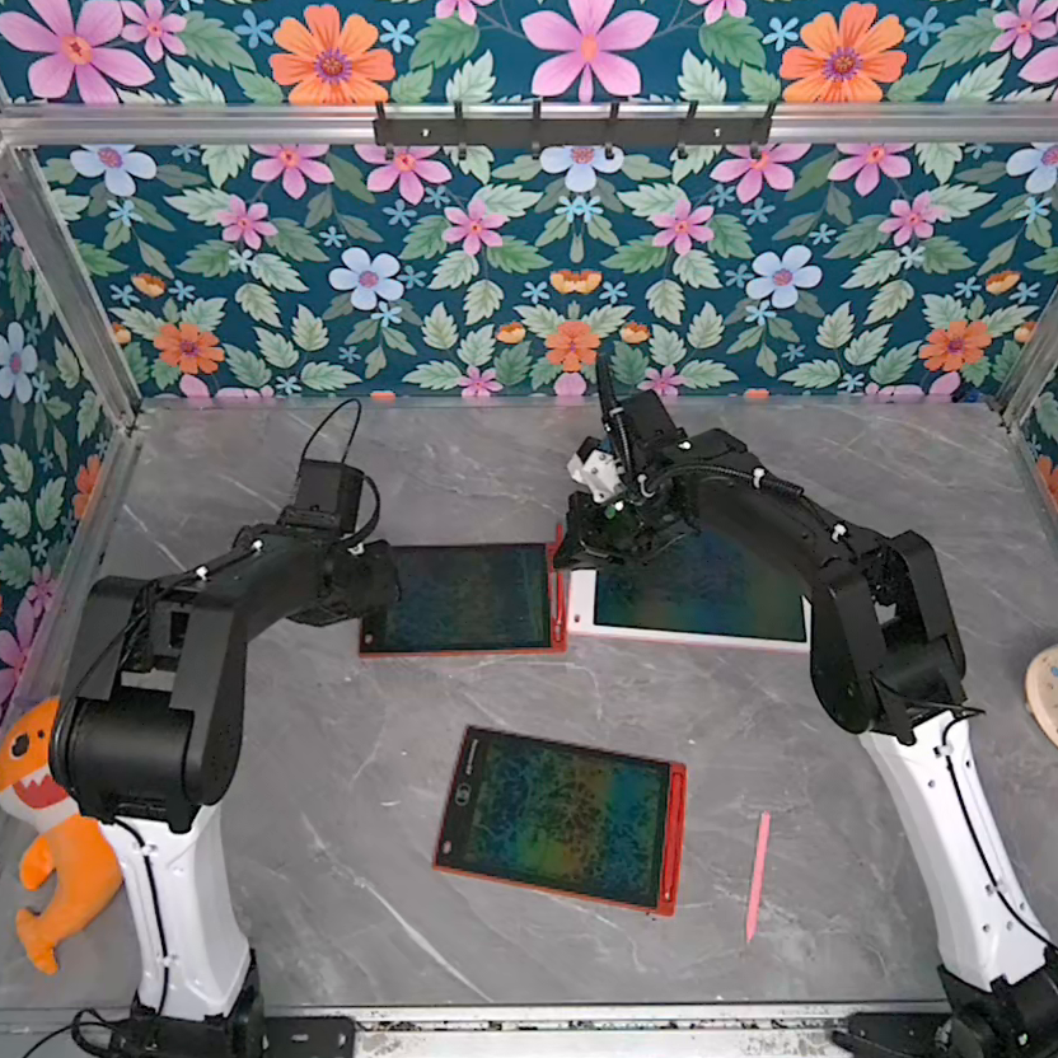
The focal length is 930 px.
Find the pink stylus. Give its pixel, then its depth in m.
(757, 883), 0.845 m
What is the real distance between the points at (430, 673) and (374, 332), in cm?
45.0
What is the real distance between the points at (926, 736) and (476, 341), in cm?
73.7
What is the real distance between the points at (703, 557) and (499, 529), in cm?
24.0
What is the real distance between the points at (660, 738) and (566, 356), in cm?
50.7
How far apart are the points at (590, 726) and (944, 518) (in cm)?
51.7
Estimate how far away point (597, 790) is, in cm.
90.2
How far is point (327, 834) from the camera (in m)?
0.885
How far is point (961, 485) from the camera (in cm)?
114.7
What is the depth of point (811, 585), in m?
0.651
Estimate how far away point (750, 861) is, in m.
0.855
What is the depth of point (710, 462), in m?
0.812
